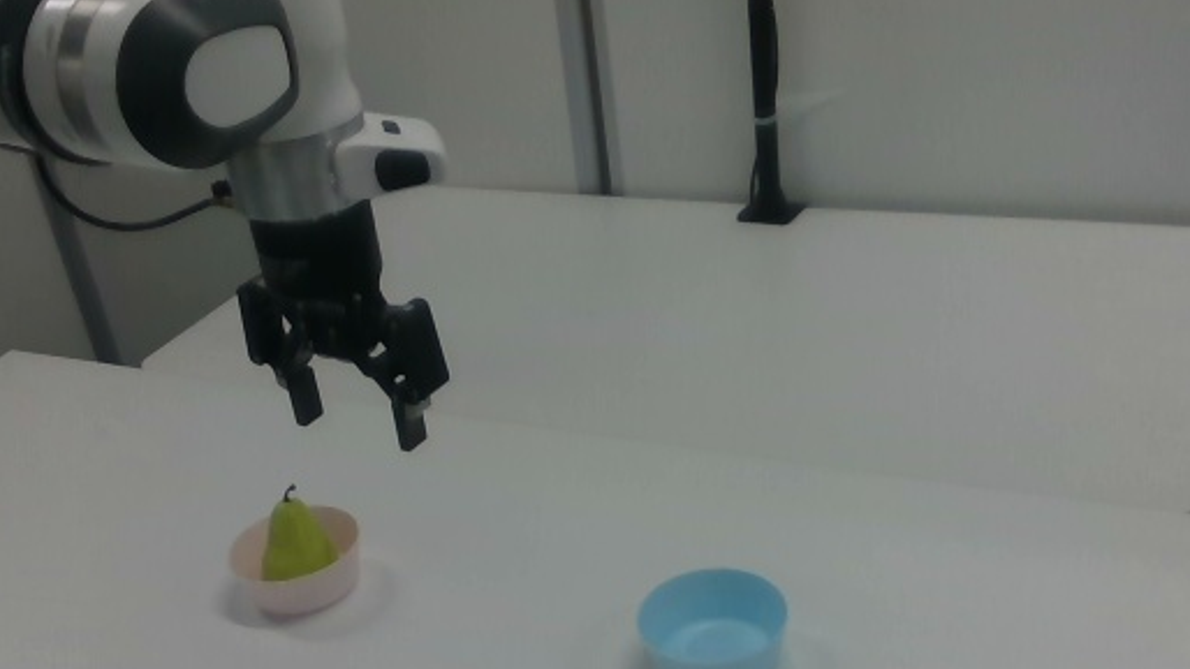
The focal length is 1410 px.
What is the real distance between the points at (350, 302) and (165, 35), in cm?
21.7
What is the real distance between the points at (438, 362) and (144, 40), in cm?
27.2
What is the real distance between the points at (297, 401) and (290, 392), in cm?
0.8
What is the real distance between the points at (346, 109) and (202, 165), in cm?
10.8
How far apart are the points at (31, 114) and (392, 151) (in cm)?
19.9
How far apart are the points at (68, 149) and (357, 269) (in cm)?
18.2
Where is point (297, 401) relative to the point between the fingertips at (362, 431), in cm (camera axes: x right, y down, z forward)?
-4.5, -2.1, 0.4
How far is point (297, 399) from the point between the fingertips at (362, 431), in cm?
5.0
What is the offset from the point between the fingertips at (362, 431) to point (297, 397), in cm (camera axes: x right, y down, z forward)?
-4.5, -2.4, 0.3
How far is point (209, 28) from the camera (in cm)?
71.2
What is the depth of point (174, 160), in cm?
73.3
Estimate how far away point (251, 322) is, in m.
0.94
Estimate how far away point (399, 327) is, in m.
0.86
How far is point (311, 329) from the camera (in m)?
0.91
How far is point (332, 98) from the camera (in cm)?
80.9
